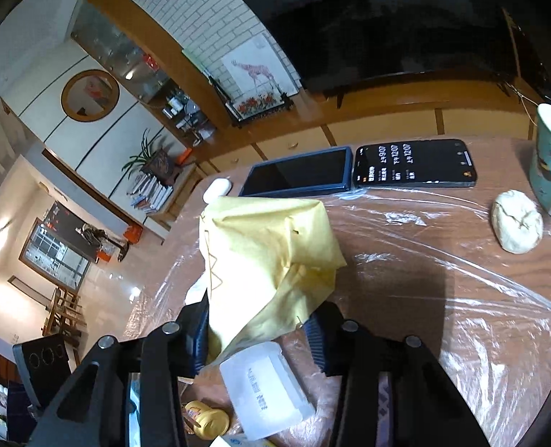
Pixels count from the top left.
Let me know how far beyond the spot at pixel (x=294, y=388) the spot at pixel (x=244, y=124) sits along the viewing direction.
132 centimetres
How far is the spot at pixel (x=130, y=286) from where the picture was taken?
220 centimetres
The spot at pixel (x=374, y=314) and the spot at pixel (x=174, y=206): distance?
158 centimetres
